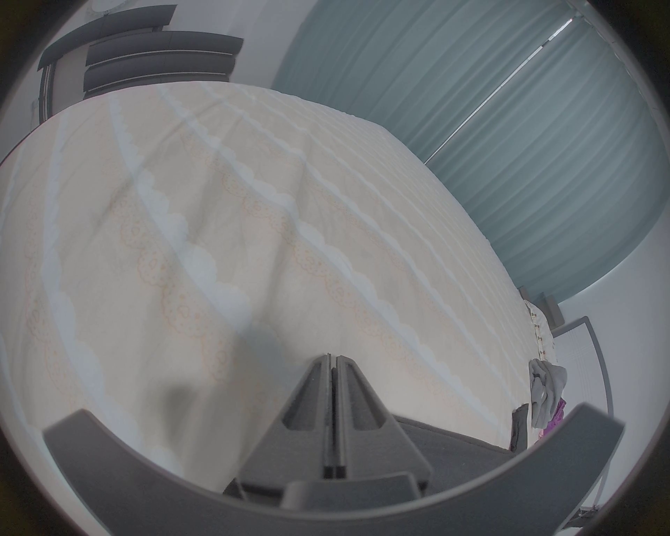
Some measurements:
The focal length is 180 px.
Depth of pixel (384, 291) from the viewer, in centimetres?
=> 14.3cm
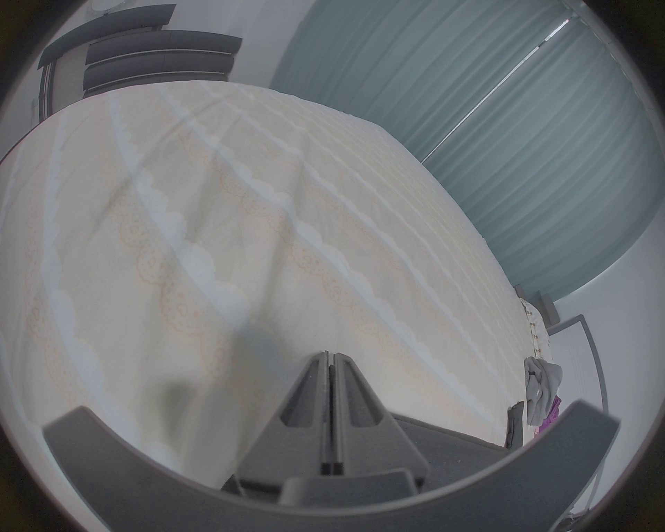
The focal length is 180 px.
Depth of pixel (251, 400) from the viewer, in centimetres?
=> 6.5cm
